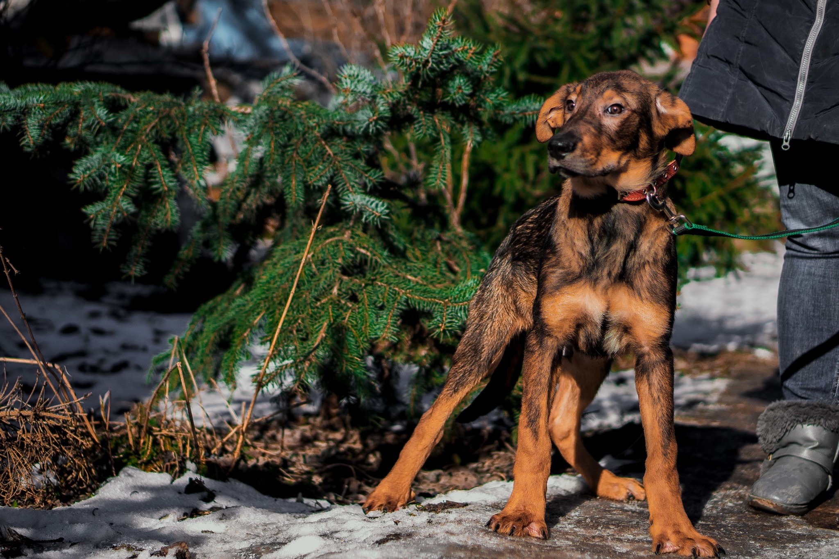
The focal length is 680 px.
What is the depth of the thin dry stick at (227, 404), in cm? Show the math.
Opposite edges: (210, 378), (240, 425)
Actual size ≈ 27.5 cm
Apparent size = √((240 − 210)² + (425 − 378)²) = 56 px
Depth = focal length × actual size ÷ apparent size = 680 × 27.5 ÷ 56 = 333.9 cm
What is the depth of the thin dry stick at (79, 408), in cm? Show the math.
Opposite edges: (56, 364), (97, 443)
Actual size ≈ 36.7 cm
Apparent size = √((97 − 56)² + (443 − 364)²) = 89 px
Depth = focal length × actual size ÷ apparent size = 680 × 36.7 ÷ 89 = 280.4 cm
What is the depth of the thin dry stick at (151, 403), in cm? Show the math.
Opposite edges: (172, 364), (139, 445)
Actual size ≈ 38.0 cm
Apparent size = √((172 − 139)² + (445 − 364)²) = 87 px
Depth = focal length × actual size ÷ apparent size = 680 × 38.0 ÷ 87 = 297.0 cm
